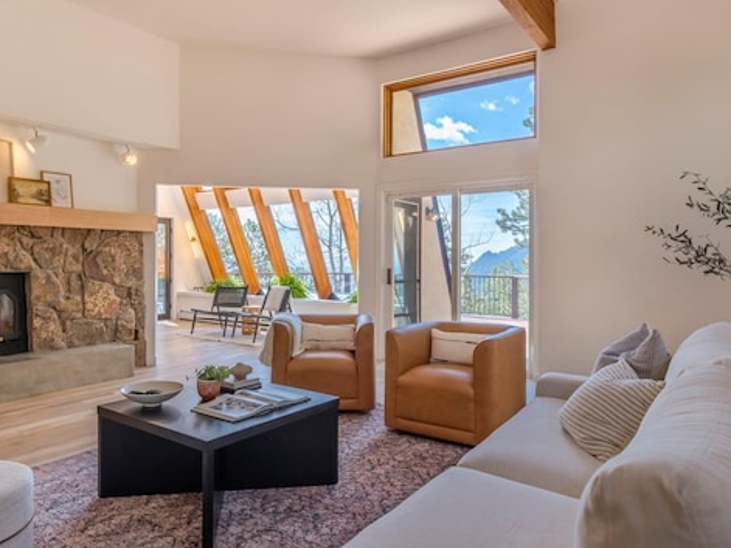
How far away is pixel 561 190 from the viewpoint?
4.44 m

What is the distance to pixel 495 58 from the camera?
5.03 meters

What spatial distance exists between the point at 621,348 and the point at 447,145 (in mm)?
3281

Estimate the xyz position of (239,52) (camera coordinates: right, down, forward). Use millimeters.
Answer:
(-1430, -2516, 5554)

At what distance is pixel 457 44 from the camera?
5.23 metres

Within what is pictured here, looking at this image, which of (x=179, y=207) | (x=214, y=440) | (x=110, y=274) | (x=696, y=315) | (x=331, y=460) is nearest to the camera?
(x=214, y=440)

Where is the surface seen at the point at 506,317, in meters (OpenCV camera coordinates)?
(1.42, 0.44, 5.19)

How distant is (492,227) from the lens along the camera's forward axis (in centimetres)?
521

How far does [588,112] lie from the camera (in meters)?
4.29

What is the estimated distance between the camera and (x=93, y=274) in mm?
5020

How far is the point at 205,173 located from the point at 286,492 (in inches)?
157

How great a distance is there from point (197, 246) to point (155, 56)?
5.49m

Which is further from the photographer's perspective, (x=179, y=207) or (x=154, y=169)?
(x=179, y=207)

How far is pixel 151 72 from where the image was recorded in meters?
5.21

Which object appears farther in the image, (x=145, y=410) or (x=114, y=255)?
(x=114, y=255)

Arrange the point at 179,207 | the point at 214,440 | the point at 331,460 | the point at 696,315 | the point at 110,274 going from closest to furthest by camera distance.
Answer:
the point at 214,440, the point at 331,460, the point at 696,315, the point at 110,274, the point at 179,207

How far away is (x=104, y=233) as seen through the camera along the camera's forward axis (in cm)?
511

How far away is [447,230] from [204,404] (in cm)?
362

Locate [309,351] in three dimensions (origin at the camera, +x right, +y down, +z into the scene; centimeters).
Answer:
(-46, 63, 408)

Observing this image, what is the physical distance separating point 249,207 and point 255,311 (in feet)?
7.81

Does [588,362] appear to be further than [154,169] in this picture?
No

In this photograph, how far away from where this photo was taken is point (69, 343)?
480 cm

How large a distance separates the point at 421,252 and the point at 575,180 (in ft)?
6.33
